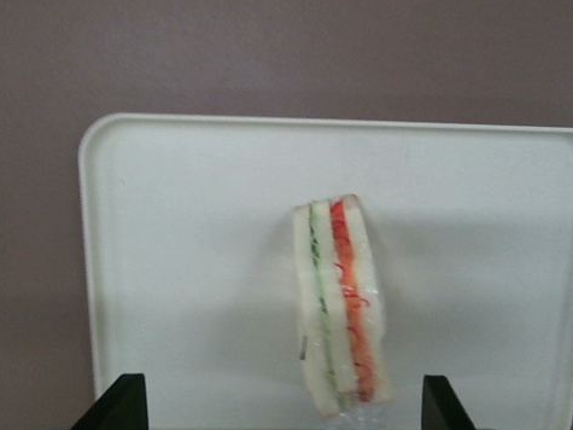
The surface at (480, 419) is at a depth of 368 mm.
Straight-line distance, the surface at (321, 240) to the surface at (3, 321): 257 mm.
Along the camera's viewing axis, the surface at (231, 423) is 378 mm out.
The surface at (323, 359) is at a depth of 287 mm.
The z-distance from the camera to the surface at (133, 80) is 340 mm.
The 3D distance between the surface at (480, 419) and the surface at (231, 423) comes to 205 mm.
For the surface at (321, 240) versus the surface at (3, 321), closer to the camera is the surface at (321, 240).
